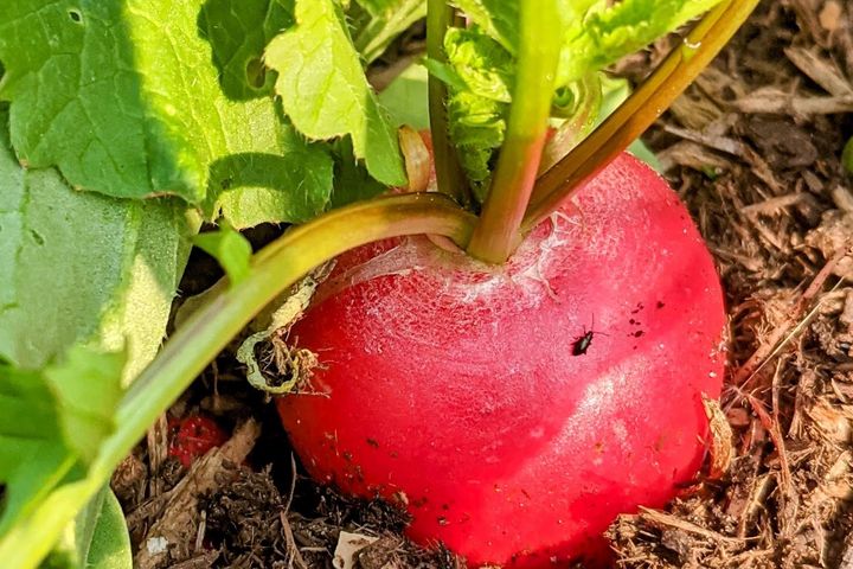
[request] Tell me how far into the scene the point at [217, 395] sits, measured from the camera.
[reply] 0.178 m.
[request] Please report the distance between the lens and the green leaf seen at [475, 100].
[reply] 0.140 m.
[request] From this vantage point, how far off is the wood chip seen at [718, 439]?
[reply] 0.161 m.
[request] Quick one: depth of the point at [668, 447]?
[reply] 0.158 m.
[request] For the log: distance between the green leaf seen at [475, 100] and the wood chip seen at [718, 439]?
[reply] 0.044 m.
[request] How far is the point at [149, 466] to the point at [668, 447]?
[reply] 0.053 m.
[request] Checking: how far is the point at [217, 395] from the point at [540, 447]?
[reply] 0.043 m.
